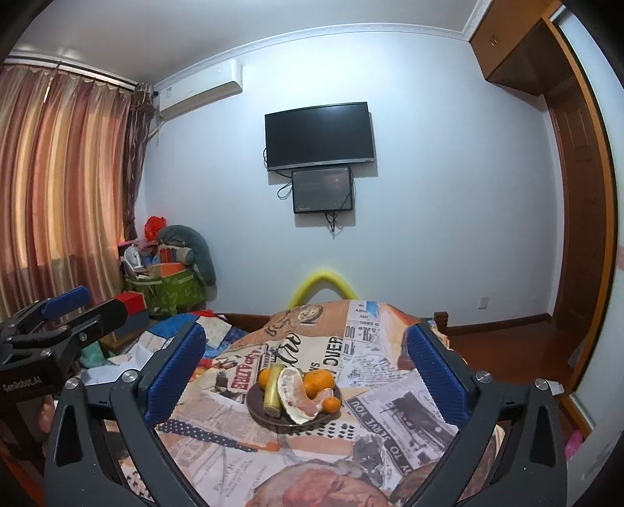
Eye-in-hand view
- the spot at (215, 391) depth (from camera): 0.44 metres
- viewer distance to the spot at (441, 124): 1.31 metres
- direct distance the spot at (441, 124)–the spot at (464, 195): 0.53 metres
